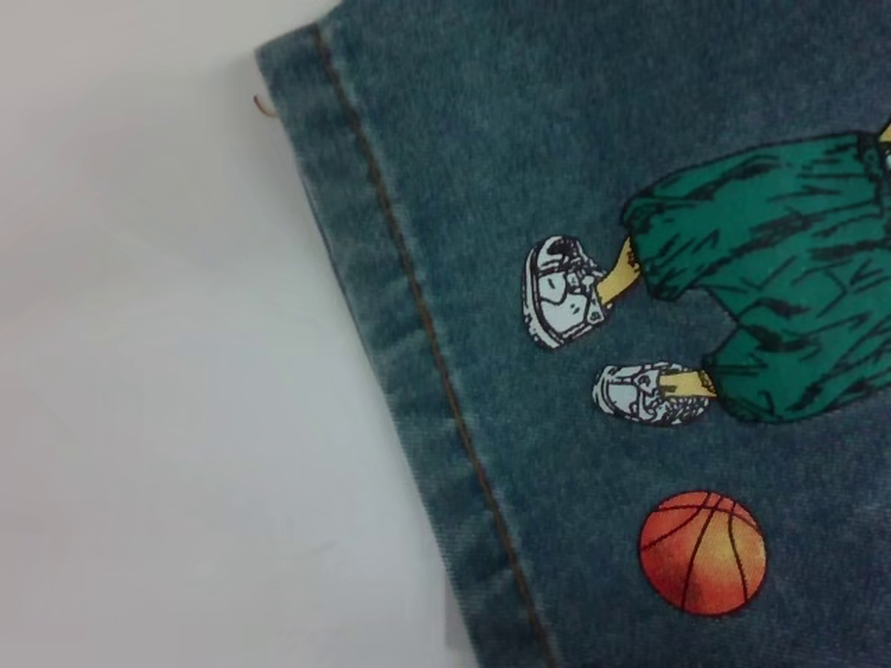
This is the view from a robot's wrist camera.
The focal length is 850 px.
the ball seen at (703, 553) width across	2.7 cm
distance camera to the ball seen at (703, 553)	19.2 cm
